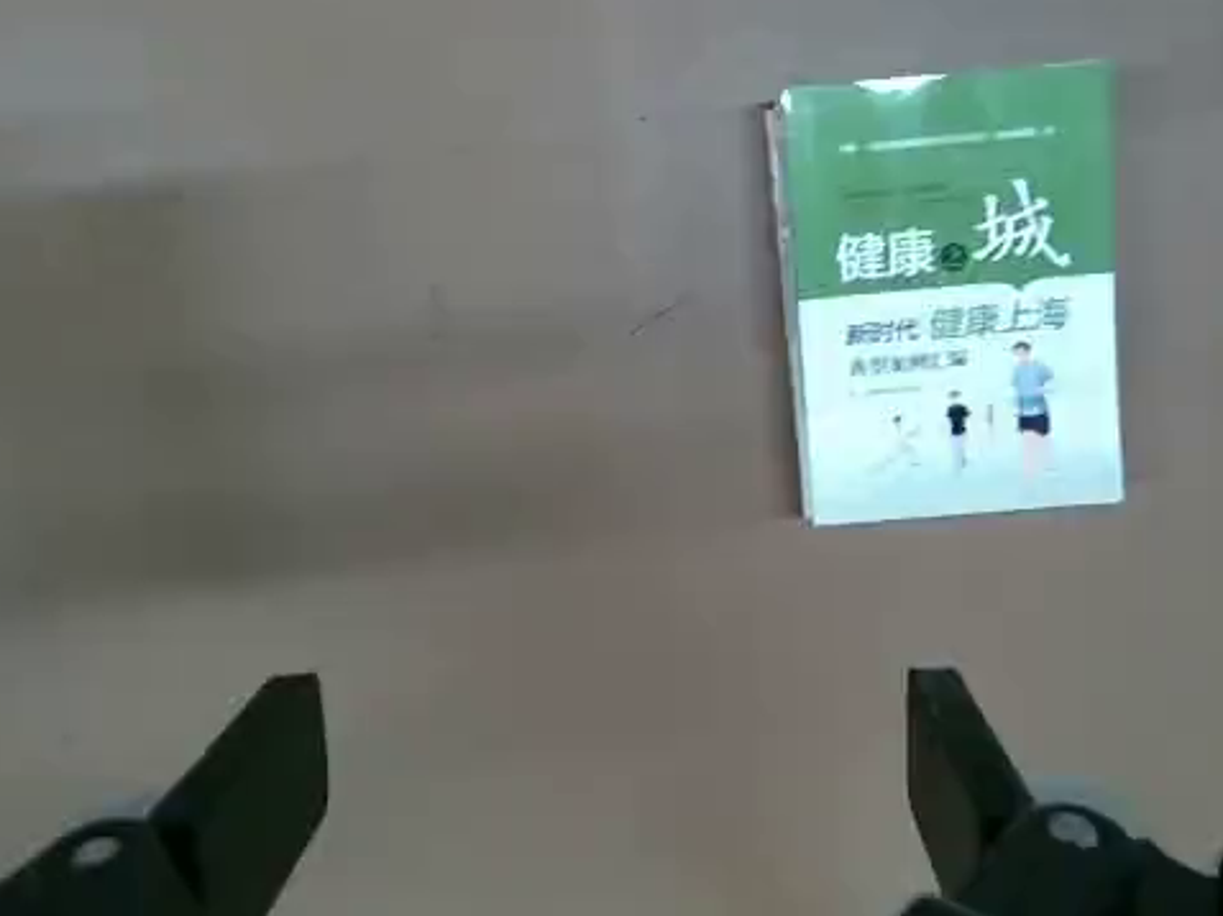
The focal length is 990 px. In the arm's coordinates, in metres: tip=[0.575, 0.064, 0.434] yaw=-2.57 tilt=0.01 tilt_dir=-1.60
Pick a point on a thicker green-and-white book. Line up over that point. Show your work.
Thicker green-and-white book: at (950, 290)
Going straight down, the gripper lands at: (664, 342)
Error right in the image ≈ 0.154 m
Error up in the image ≈ 0.033 m
Image right, in the arm's axes = (cos(yaw), sin(yaw)) = (cos(-2.57), sin(-2.57)) = (-0.841, -0.541)
Image up, in the arm's axes = (-sin(yaw), cos(yaw)) = (0.541, -0.841)
Move = error right * image right + error up * image up = 0.154 * (-0.841, -0.541) + 0.033 * (0.541, -0.841) = (-0.112, -0.111) m
Target = tip + move = (0.575, 0.064) + (-0.112, -0.111) = (0.463, -0.047) m
Distance to move = sqrt((-0.112)^2 + (-0.111)^2) = 0.158 m
Already lined up (within 0.02 m)? 0.158 >= 0.02, so no
